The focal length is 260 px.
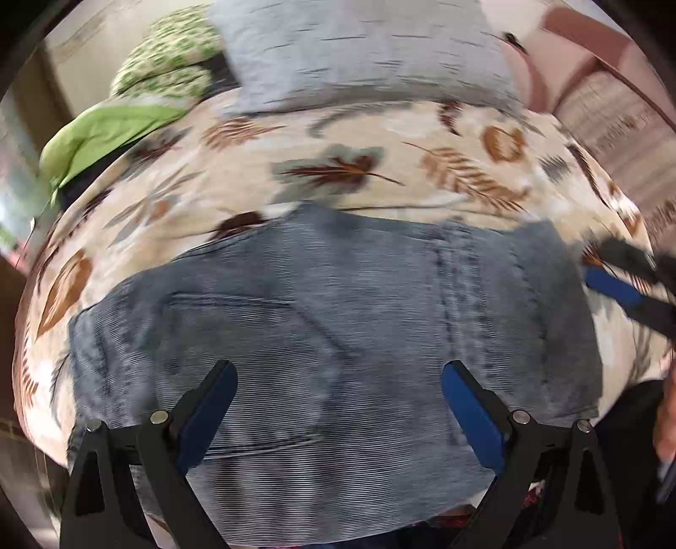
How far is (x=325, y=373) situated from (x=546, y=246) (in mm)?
247

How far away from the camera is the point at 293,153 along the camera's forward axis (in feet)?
1.010

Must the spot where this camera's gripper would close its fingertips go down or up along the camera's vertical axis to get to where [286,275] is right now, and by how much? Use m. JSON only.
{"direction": "up", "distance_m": 0.047}

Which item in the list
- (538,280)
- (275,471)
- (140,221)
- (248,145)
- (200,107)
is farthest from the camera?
(200,107)

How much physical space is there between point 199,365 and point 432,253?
19.9cm

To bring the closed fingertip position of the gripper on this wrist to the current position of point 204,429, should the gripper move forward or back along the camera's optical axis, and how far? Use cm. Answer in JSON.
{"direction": "back", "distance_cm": 6.0}

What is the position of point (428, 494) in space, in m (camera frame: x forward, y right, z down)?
(0.120, 0.058, 0.130)

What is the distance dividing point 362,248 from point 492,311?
0.389 feet

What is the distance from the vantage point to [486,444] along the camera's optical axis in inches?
2.43

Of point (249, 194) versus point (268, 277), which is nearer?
point (268, 277)

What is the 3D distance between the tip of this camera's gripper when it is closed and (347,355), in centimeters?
3.7

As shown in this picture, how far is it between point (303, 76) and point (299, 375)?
0.451 meters

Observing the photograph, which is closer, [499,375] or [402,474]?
[402,474]

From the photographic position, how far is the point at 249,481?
0.118 m

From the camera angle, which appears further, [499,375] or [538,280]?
[538,280]

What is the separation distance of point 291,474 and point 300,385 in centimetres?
5.7

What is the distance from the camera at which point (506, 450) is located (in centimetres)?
5.3

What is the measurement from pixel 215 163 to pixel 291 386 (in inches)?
12.54

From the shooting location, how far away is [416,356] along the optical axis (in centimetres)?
16.5

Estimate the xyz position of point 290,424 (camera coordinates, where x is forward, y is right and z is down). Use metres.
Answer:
(0.139, -0.028, 0.080)

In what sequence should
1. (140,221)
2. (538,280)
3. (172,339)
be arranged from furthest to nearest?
1. (140,221)
2. (538,280)
3. (172,339)

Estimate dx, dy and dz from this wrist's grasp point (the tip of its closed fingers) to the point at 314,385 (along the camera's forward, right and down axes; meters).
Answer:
(0.022, -0.013, 0.024)

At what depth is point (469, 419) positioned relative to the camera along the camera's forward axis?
0.077m

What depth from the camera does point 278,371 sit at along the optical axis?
6.06 inches

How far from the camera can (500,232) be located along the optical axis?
8.53 inches

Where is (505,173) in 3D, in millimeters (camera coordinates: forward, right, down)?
(298, 249, -174)

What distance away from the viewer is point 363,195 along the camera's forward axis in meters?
0.260
